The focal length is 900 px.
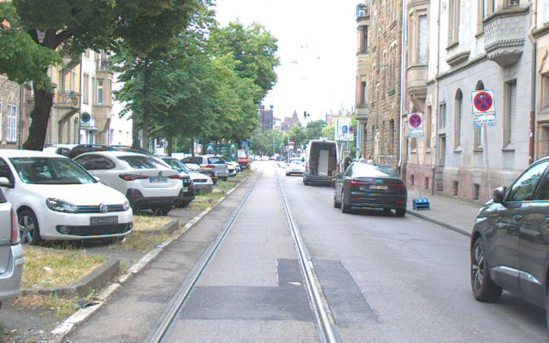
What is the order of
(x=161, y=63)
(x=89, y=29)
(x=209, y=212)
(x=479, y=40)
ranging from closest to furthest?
(x=89, y=29) → (x=209, y=212) → (x=479, y=40) → (x=161, y=63)

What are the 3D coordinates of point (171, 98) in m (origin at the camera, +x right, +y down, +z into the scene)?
(-3.36, -2.28, 29.36)

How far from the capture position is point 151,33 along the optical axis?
2120cm

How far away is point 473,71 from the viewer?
3073 centimetres

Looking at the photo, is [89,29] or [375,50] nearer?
[89,29]

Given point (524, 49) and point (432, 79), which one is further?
point (432, 79)

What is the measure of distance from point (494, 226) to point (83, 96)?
66.1 metres

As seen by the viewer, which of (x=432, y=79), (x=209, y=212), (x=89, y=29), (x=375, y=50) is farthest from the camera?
(x=375, y=50)

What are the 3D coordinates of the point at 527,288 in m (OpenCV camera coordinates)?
(2.37, 1.05, 8.40)

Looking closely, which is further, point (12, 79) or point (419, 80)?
point (419, 80)

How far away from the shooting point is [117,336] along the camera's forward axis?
24.6 feet

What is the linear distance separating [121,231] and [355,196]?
12.1 m

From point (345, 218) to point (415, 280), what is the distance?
11.8 meters

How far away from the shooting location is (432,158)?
38472 millimetres

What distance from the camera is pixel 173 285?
10.5 metres

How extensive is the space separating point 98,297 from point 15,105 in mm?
46057

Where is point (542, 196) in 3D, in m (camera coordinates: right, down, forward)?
(2.48, 0.22, 8.27)

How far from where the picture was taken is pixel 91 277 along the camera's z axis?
956cm

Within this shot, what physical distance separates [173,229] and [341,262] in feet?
15.8

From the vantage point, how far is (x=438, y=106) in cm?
3706

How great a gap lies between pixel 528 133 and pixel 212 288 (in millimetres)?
15997

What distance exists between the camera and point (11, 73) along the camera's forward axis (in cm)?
1193

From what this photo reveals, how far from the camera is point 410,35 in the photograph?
137 ft
